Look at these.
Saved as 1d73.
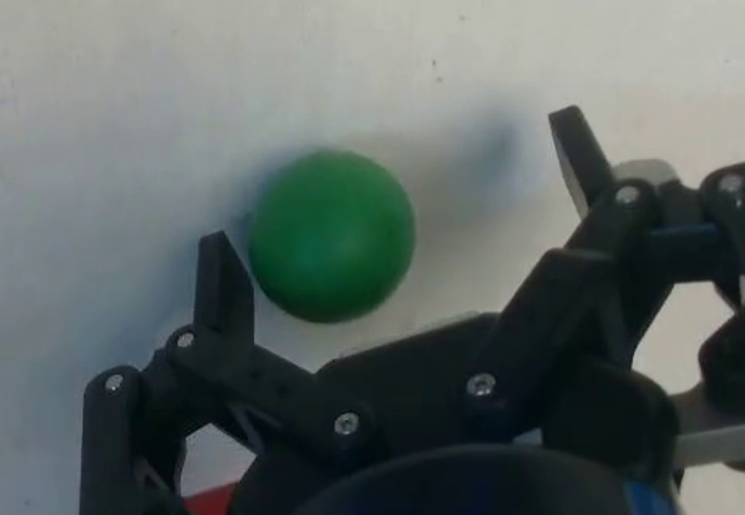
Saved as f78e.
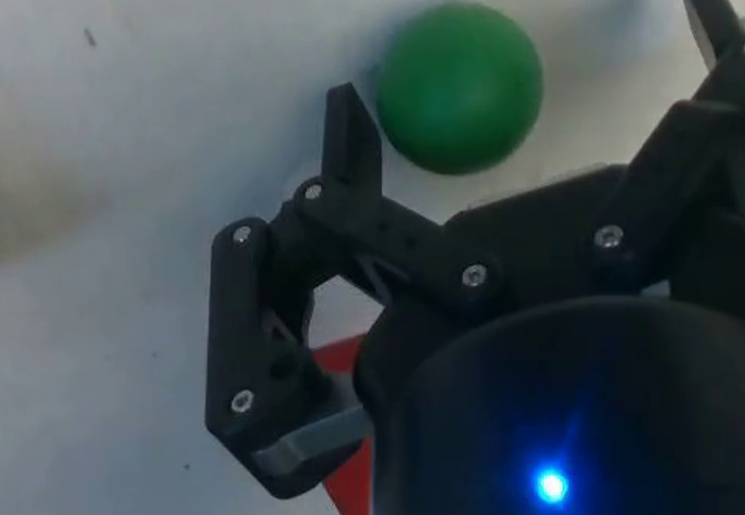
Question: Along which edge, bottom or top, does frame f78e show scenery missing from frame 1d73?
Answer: bottom

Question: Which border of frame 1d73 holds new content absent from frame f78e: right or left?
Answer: right

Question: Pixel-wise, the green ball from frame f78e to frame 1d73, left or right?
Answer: left

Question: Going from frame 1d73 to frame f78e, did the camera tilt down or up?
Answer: down

